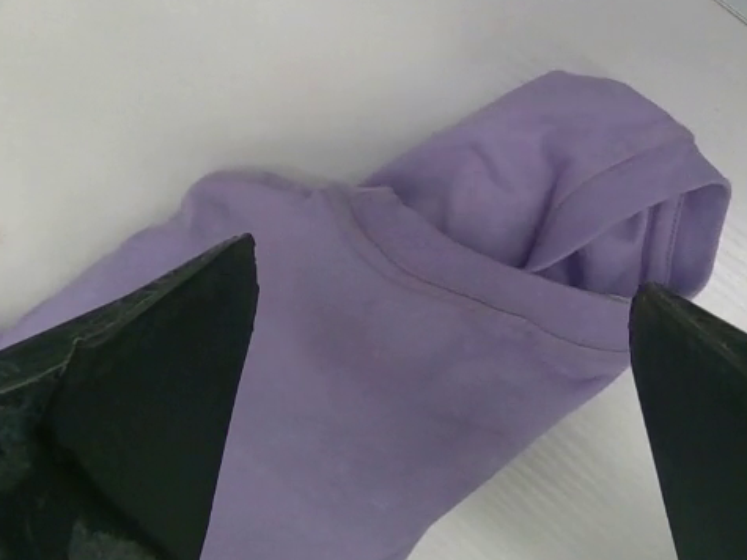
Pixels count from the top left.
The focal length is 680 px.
Estimate how far from the lens the purple cloth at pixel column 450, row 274 is. (in cm) 24.1
Is the purple cloth within 4 centimetres of the gripper's line of approach? No.
